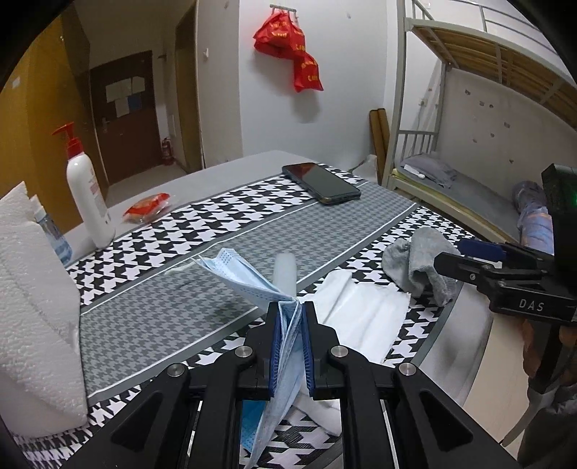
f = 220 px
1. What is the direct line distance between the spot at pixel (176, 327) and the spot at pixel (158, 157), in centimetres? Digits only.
385.0
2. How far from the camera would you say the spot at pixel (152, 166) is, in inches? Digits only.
117.3
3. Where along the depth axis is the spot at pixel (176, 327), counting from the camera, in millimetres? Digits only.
169
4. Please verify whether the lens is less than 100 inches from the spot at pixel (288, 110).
yes
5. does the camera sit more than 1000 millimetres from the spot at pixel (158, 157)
yes
